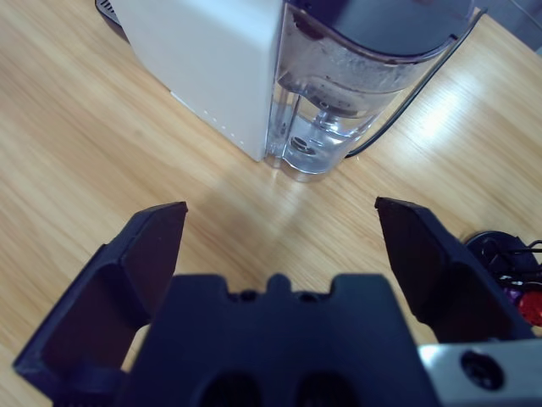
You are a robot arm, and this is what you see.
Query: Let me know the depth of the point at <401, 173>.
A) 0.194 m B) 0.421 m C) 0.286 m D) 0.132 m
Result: C
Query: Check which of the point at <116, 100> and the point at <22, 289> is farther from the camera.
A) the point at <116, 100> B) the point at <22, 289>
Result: A
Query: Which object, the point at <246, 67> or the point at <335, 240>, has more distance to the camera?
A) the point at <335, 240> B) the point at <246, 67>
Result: A
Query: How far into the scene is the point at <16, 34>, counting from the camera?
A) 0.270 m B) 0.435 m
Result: A
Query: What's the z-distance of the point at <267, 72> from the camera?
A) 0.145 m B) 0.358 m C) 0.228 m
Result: A
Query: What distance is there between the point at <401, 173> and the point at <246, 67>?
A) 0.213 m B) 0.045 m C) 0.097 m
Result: A
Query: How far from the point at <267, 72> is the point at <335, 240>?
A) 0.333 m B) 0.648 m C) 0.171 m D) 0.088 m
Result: C
